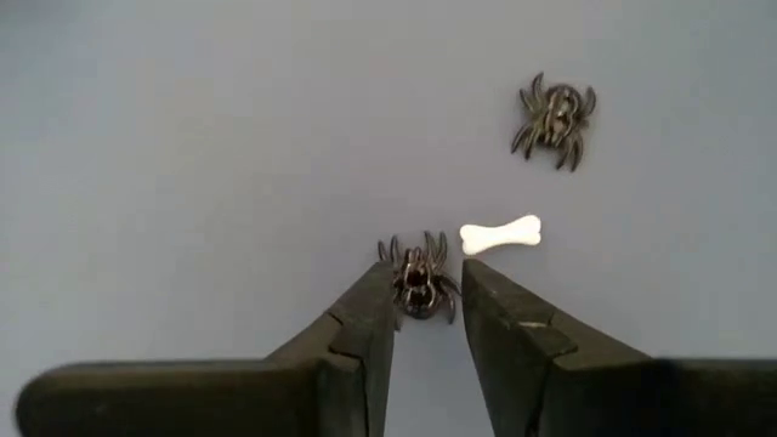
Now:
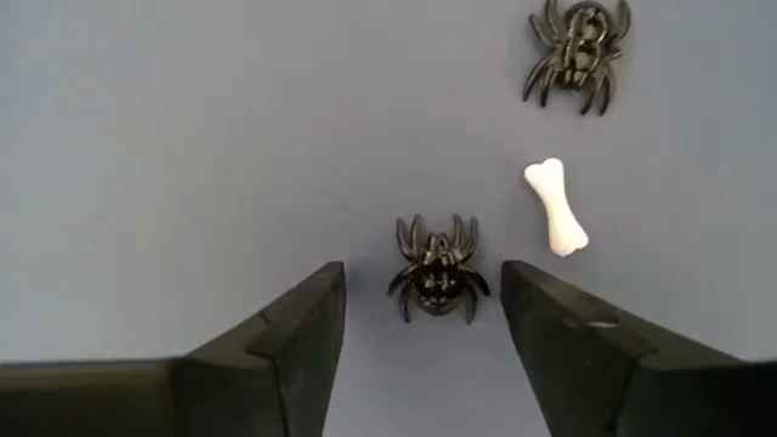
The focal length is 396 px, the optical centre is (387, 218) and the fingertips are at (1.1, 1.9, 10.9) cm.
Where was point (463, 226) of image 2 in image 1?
[433, 239]
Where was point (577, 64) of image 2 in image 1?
[554, 130]
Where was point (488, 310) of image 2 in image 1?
[459, 312]
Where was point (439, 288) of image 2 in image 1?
[420, 296]
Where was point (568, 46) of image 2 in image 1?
[548, 116]
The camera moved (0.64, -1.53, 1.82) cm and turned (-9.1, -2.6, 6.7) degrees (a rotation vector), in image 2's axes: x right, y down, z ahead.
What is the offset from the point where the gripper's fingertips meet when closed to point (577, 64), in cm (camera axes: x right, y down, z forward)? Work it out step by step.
Match in image 1: (554, 130)
Lens distortion: small
Corrected for the turn = (554, 130) rotated by (9.1, 2.6, -6.7) degrees = (569, 37)
Disparity in y = 37 - 64 = -27 px
Pixels from centre = 37 - 218 = -181 px
Depth = (focal length * move down - pixels from centre * move ahead) / disparity = (396 * (-1.53) - (-181) * 1.82) / (-27) = (-605.88 - (-329.42)) / (-27) = -276.46 / (-27) = 10.2 cm
Right of the camera = (x - centre x) * depth / focal length = (577 - 387) * 10.2 / 396 = 4.9 cm
Down from the camera = (y - centre y) * depth / focal length = (64 - 218) * 10.2 / 396 = -4.0 cm
From the fingertips = (right, down, depth) - fingertips = (4.9, -4.0, 10.2) - (1.1, 1.9, 10.9) = (3.8, -5.9, -0.7) cm
Between the fingers? no
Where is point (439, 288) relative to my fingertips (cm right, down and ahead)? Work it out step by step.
Match in image 1: (420, 296)
Lens distortion: small
Corrected for the turn = (420, 296) rotated by (9.1, 2.6, -6.7) degrees = (443, 227)
Disparity in y = 227 - 288 = -61 px
Pixels from centre = 227 - 218 = 9 px
Depth = (focal length * move down - pixels from centre * move ahead) / disparity = (396 * (-1.53) - 9 * 1.82) / (-61) = (-605.88 - 16.38) / (-61) = -622.26 / (-61) = 10.2 cm
Right of the camera = (x - centre x) * depth / focal length = (439 - 387) * 10.2 / 396 = 1.3 cm
Down from the camera = (y - centre y) * depth / focal length = (288 - 218) * 10.2 / 396 = 1.8 cm
From the fingertips = (right, down, depth) - fingertips = (1.3, 1.8, 10.2) - (1.1, 1.9, 10.9) = (0.2, -0.1, -0.7) cm
Between the fingers? yes
